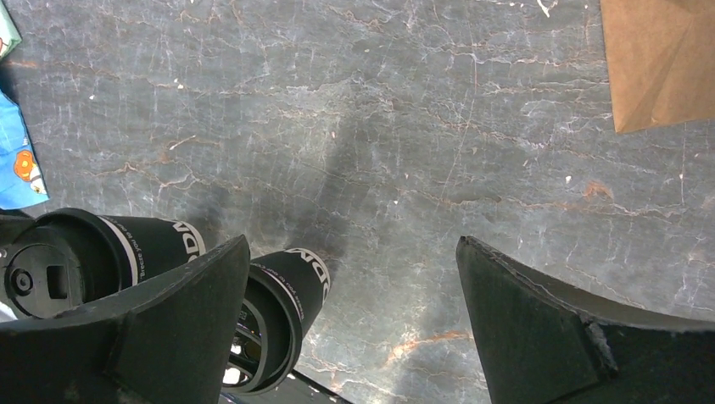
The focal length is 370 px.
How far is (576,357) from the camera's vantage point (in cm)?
6.9

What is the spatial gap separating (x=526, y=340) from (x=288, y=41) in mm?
307

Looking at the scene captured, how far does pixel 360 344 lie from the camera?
0.337 m

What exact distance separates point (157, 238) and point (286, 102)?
0.508 feet

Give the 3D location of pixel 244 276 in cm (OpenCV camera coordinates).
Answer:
(-4.4, 2.9, 14.4)

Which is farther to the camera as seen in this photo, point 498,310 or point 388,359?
point 388,359

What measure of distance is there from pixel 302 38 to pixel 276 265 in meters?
0.197

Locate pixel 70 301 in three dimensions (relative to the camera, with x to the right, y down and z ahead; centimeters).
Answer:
(-17.6, 6.2, 22.2)

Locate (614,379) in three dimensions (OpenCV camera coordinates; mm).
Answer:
(43, 30, 60)

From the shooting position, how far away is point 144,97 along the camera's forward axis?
365 mm

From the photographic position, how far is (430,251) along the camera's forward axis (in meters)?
0.311

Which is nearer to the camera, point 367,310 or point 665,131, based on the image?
point 665,131

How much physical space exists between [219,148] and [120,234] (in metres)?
0.131

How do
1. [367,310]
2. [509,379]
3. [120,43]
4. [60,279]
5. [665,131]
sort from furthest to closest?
[120,43], [367,310], [665,131], [60,279], [509,379]

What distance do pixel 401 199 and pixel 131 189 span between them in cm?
28.4

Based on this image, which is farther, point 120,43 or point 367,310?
point 120,43

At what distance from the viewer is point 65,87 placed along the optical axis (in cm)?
38.7

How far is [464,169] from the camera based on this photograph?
29.7cm

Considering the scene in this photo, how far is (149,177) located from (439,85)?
0.298m

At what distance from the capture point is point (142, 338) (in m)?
0.075

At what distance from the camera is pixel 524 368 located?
0.091 metres

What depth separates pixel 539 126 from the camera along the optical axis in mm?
280

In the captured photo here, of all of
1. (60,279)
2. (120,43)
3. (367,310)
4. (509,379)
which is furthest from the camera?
(120,43)
